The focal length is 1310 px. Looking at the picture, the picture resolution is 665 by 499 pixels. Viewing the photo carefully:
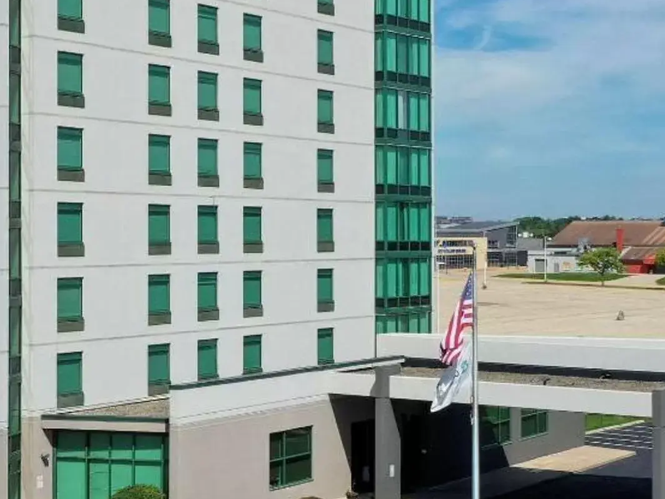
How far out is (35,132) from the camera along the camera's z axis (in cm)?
4895

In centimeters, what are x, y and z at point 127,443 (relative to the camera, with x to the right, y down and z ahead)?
(-783, 739, 4986)

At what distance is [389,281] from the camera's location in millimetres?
68069

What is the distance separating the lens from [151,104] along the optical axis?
5369cm

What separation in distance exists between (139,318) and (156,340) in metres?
1.36

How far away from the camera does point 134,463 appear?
49.8 m

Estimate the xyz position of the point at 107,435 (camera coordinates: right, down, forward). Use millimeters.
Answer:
(-8639, 7100, 49891)

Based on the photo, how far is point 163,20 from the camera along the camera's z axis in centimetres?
5398

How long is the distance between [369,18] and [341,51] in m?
2.78

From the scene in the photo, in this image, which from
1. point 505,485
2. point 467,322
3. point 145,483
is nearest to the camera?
point 467,322

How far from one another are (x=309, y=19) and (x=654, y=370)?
2213 centimetres

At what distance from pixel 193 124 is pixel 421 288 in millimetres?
19545

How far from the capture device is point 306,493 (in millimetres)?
54406

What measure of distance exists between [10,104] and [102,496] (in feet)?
50.4

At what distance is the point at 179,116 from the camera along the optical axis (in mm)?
54969

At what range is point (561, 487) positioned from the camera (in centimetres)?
6183

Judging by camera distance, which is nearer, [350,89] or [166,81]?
[166,81]

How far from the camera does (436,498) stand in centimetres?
5850

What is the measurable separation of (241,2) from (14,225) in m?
15.9

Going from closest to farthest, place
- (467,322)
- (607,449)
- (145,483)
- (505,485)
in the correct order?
(467,322)
(145,483)
(505,485)
(607,449)

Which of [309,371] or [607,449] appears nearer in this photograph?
[309,371]

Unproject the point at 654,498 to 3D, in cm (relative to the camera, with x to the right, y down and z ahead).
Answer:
(1107, 859, 4722)

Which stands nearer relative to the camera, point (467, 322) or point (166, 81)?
point (467, 322)
